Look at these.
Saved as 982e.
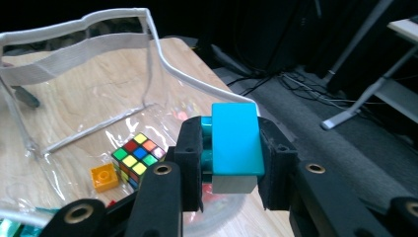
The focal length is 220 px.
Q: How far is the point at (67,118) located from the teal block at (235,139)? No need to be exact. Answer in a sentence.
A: The direct distance between the point at (67,118) and the teal block at (235,139) works out to 401 millimeters.
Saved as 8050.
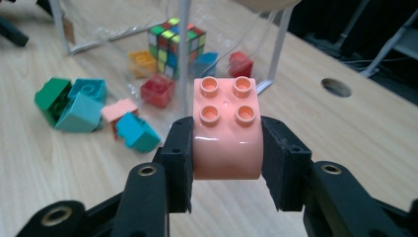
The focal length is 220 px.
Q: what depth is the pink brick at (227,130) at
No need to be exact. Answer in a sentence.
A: The image puts the pink brick at (227,130) at a depth of 98 millimeters.
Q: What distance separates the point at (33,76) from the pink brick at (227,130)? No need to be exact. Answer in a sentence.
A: As the crow flies, the point at (33,76) to the pink brick at (227,130) is 301 millimeters.
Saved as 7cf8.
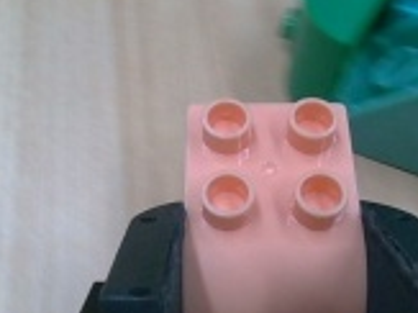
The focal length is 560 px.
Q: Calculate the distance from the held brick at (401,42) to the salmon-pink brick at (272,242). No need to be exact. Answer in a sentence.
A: distance from the held brick at (401,42) to the salmon-pink brick at (272,242) is roughly 83 millimeters
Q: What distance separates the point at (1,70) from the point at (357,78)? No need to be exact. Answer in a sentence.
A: Between the point at (1,70) and the point at (357,78), the distance is 100 millimeters.
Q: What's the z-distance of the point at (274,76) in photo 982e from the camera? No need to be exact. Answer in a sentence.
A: Measured from the camera, the point at (274,76) in photo 982e is 1882 millimeters away.
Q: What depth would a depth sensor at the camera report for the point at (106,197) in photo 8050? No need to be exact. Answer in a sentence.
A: The point at (106,197) in photo 8050 has a depth from the camera of 187 millimeters.
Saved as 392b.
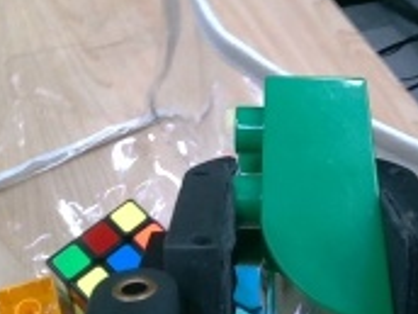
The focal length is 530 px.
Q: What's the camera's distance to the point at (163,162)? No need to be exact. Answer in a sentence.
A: The estimated depth of the point at (163,162) from the camera is 382 millimeters.
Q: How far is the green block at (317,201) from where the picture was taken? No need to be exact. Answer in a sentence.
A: Seen from the camera, the green block at (317,201) lies at a depth of 81 millimeters.
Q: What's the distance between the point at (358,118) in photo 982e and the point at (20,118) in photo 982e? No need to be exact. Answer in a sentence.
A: A string stretched from the point at (358,118) in photo 982e to the point at (20,118) in photo 982e would measure 2104 millimeters.
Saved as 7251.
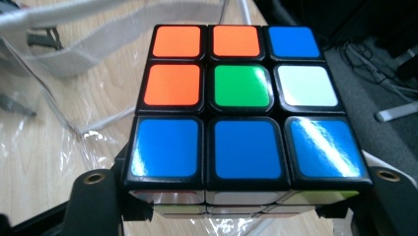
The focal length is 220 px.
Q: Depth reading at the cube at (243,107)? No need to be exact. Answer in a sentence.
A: From the lens, the cube at (243,107) is about 72 millimeters away.
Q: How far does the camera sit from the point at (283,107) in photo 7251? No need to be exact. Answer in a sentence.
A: The point at (283,107) in photo 7251 sits 72 millimeters from the camera.
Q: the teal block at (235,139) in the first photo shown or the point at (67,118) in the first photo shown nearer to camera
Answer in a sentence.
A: Looking at the teal block at (235,139) in the first photo shown and the point at (67,118) in the first photo shown, the camera sits closer to the teal block at (235,139) in the first photo shown.
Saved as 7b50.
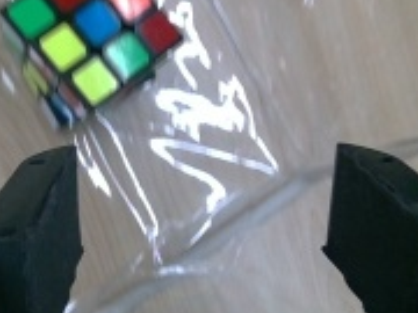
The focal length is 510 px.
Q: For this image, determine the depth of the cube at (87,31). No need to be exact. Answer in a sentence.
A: The range from the camera to the cube at (87,31) is 202 millimeters.
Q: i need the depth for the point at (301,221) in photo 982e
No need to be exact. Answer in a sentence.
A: The distance from the camera to the point at (301,221) in photo 982e comes out to 65 millimeters.
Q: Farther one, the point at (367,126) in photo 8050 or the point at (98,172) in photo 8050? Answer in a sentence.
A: Between the point at (367,126) in photo 8050 and the point at (98,172) in photo 8050, the one lying at greater depth is the point at (367,126) in photo 8050.
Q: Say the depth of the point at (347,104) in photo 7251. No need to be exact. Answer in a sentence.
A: The distance from the camera to the point at (347,104) in photo 7251 comes out to 1363 millimeters.
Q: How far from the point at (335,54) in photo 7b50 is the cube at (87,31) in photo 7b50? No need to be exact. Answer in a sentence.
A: Measured point to point, the cube at (87,31) in photo 7b50 and the point at (335,54) in photo 7b50 are 170 millimeters apart.
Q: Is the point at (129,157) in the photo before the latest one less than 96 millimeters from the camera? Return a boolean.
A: True
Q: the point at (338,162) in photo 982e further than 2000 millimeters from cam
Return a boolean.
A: False
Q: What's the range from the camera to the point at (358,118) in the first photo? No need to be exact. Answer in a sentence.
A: The image puts the point at (358,118) in the first photo at a depth of 1766 millimeters.
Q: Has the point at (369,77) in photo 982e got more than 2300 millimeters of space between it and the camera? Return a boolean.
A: False
